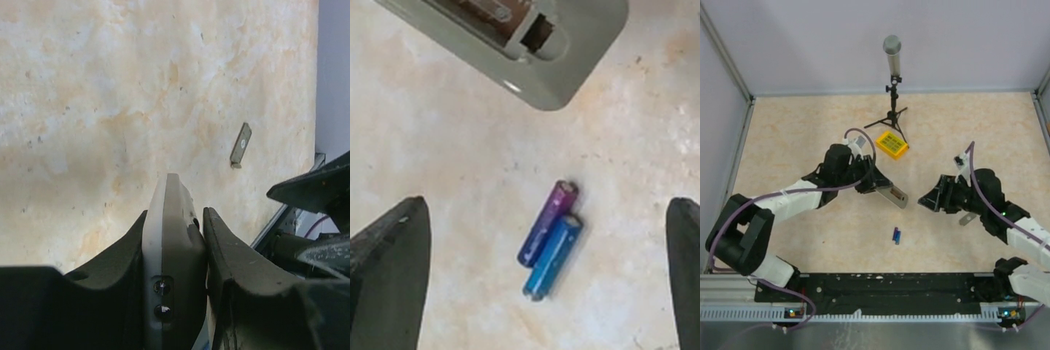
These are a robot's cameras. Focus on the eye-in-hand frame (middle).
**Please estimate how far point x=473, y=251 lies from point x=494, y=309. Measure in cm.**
3.0 cm

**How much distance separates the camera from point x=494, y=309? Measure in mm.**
332 mm

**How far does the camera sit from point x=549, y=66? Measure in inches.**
8.2 in

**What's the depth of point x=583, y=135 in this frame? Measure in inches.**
11.3 in

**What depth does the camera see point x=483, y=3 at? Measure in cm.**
20.5 cm

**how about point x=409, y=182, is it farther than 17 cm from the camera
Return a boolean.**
true

